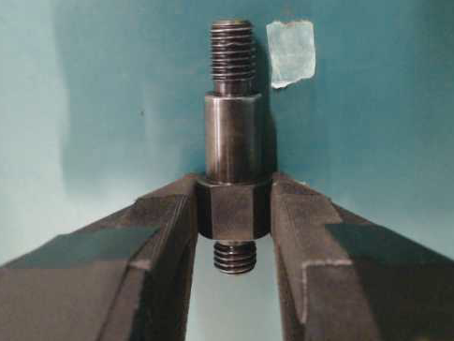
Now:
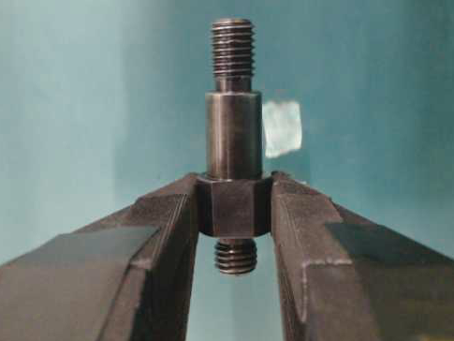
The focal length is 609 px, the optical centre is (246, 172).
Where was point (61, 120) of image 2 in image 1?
[19, 66]
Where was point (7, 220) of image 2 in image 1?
out of view
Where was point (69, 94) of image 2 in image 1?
[26, 33]
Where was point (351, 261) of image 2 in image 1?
on the gripper
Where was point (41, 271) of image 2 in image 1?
on the gripper
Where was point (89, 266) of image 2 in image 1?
on the gripper
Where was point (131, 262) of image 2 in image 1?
on the gripper
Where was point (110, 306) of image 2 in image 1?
on the gripper
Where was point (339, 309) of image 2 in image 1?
on the gripper
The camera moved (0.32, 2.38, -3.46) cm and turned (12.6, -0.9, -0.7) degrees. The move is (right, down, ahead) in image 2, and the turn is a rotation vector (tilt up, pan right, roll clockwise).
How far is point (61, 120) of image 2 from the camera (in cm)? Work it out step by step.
Same point in image 1: (19, 66)
Lens distortion: small
Corrected for the turn = (19, 66) rotated by (-12.6, 0.9, 0.7) degrees = (33, 199)
Disparity in y = 199 - 120 = 79 px
Pixels from centre = 199 - 172 = 27 px
Depth = (focal length · move down - pixels from centre · move ahead) / disparity = (609 · 2.38 - 27 · (-3.46)) / 79 = (1449.42 - (-93.42)) / 79 = 1542.84 / 79 = 19.5 cm
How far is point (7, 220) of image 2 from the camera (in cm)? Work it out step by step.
Same point in image 1: out of view, so can't triangulate
Depth by eye ≈ 20.2 cm
